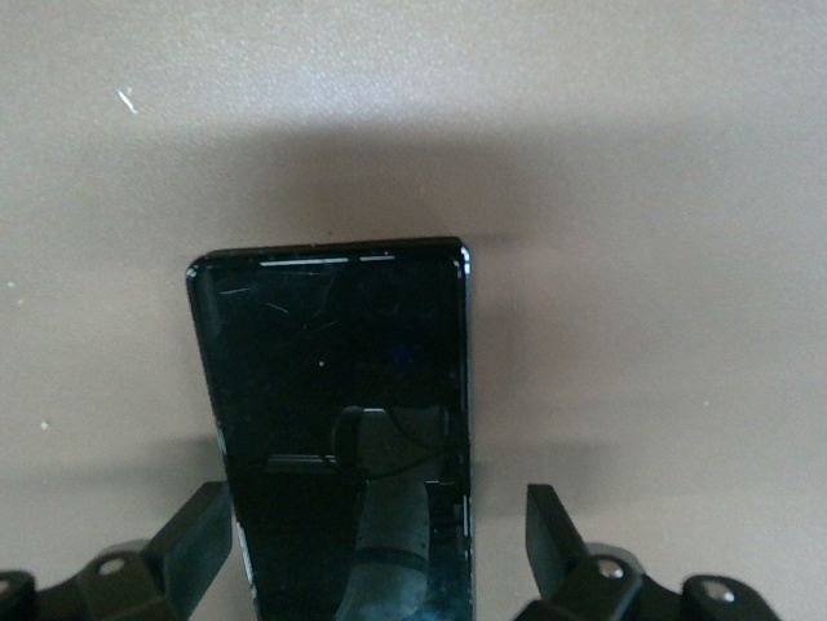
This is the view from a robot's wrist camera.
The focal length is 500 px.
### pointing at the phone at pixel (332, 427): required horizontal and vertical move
1.2 centimeters left / 3.2 centimeters up

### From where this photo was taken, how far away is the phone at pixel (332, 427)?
13.6 centimeters

